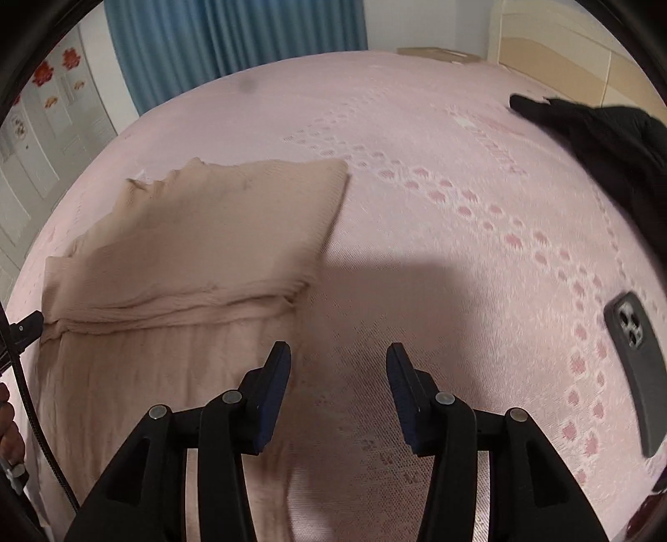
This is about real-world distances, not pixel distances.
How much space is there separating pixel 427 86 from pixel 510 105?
0.604 ft

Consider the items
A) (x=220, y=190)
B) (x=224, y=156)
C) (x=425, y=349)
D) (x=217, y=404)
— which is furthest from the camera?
(x=224, y=156)

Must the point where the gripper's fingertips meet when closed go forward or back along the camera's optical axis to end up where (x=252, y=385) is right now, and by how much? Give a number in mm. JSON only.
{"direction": "back", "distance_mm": 46}

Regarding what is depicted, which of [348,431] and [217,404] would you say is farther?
[348,431]

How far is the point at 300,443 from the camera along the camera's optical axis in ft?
0.351

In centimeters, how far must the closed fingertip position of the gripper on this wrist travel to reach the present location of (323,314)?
2.8

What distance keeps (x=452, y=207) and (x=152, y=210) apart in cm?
29.9

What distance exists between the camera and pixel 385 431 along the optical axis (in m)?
0.108

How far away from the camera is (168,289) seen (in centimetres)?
15.7

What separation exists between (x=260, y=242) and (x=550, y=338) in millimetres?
204

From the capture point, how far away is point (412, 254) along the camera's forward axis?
0.165m

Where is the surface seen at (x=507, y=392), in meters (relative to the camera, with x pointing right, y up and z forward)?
(0.091, -0.058, 0.107)

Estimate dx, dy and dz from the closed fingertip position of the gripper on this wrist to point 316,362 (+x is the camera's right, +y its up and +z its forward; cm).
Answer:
(-1.3, -0.4, 0.2)

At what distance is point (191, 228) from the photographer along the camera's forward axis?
0.624 feet

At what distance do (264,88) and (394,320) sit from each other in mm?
685

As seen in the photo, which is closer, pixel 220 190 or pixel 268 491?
pixel 268 491

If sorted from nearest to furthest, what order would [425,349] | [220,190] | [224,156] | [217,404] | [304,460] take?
[217,404], [304,460], [425,349], [220,190], [224,156]

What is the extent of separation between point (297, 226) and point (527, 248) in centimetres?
17.8

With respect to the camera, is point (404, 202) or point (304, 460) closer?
point (304, 460)

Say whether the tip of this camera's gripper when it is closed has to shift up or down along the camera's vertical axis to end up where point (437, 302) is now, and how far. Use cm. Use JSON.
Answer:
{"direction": "up", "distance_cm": 2.6}

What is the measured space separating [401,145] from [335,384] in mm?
251

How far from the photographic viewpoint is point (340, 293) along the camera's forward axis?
6.05 inches

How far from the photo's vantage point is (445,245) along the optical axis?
0.168 m

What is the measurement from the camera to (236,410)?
0.069 m

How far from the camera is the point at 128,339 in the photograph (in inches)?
5.39

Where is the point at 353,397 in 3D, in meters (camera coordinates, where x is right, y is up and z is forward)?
(0.008, -0.056, 0.119)

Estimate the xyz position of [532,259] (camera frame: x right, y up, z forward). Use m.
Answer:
(0.147, 0.019, 0.153)
